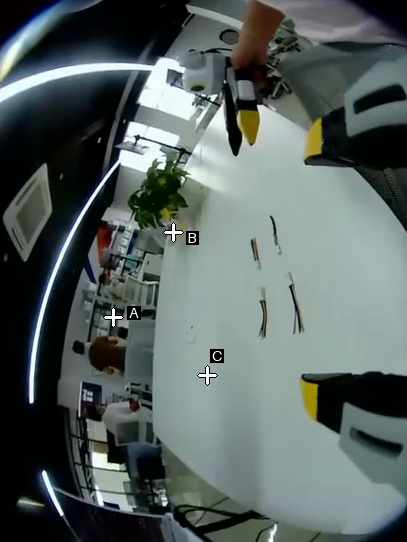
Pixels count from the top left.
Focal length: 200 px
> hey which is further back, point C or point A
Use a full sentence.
Between point C and point A, the object deeper in the scene is point A.
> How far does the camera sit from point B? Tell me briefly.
Point B lies at roughly 94.3cm from the camera.
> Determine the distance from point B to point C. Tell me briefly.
Straight-line distance, point B to point C: 69.0cm.
